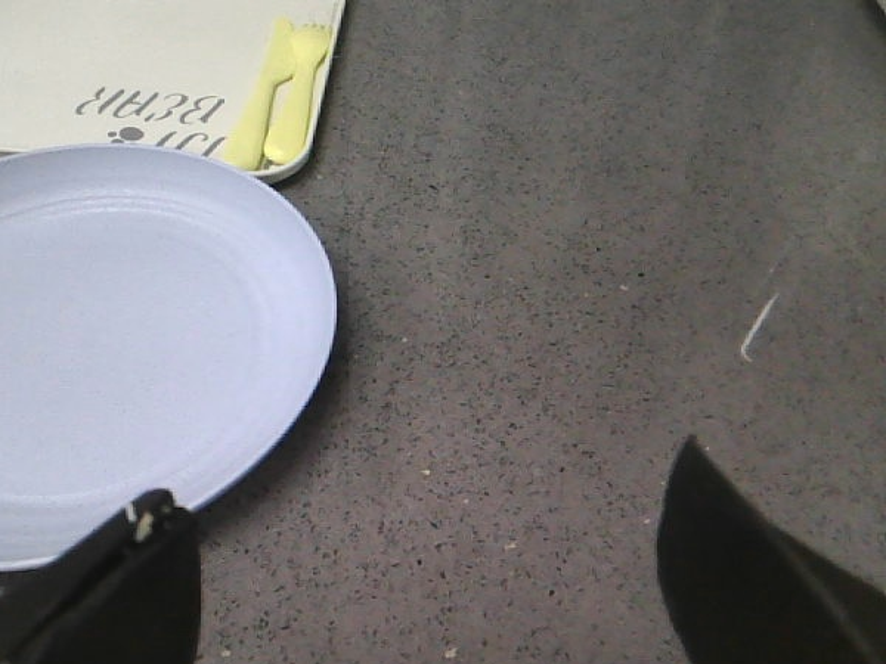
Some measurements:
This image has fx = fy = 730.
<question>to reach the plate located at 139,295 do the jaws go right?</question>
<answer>Nope</answer>
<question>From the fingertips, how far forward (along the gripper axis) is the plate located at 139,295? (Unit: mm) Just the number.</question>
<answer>238</answer>
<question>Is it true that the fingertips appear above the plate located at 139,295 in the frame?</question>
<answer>Nope</answer>
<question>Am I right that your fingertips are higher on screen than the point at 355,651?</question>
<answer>Yep</answer>
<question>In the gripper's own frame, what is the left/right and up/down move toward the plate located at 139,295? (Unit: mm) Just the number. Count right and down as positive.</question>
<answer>[-135, 34]</answer>
